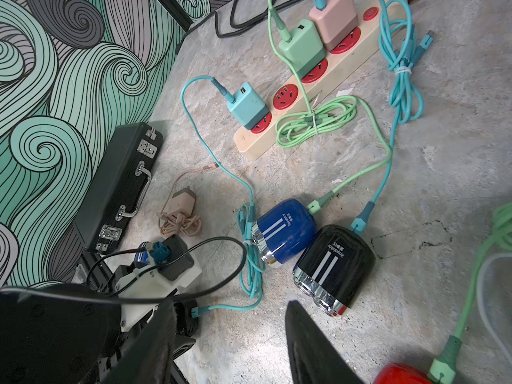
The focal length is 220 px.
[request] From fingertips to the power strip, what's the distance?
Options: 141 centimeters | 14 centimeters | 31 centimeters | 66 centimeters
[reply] 31 centimeters
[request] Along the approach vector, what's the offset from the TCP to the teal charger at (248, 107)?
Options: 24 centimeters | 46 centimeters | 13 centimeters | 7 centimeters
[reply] 24 centimeters
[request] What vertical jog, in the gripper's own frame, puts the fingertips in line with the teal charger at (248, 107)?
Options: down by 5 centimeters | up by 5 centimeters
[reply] up by 5 centimeters
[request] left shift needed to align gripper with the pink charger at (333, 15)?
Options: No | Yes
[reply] No
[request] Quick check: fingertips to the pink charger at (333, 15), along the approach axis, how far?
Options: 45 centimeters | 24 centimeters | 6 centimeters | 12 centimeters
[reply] 24 centimeters
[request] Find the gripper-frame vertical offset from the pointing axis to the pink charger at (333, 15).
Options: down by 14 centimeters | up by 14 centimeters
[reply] up by 14 centimeters
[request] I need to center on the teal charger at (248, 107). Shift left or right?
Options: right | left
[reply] right
